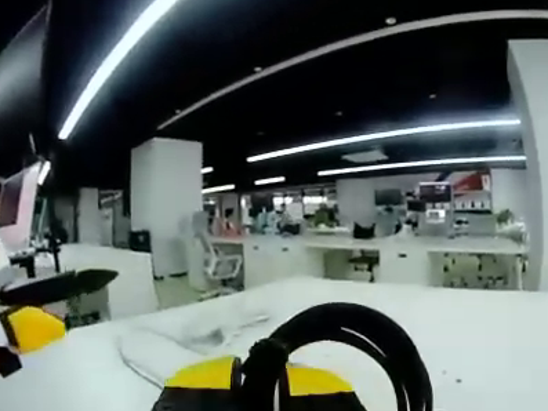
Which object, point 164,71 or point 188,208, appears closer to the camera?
point 164,71

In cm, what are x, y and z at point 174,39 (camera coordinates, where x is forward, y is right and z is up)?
(256.0, -99.7, 175.9)

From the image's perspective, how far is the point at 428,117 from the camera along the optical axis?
12.977ft

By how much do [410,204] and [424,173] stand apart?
0.659m

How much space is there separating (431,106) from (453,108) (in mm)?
357

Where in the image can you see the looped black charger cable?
(352, 367)

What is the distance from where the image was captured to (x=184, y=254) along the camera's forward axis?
453.8 cm

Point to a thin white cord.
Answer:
(141,374)

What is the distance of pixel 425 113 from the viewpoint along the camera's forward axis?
386.9cm

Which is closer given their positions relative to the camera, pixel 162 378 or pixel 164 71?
pixel 162 378

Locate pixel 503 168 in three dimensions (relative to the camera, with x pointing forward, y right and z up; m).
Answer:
(3.845, 3.921, 0.741)

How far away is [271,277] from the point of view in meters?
3.009

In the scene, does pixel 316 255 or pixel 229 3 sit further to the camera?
pixel 316 255

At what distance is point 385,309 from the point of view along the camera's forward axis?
679 millimetres

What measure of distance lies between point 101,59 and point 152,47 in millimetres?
569

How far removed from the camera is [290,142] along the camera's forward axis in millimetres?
5126

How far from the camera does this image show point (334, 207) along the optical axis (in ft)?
16.682

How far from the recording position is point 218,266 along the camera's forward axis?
325.8 cm

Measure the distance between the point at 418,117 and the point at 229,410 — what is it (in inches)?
189.04
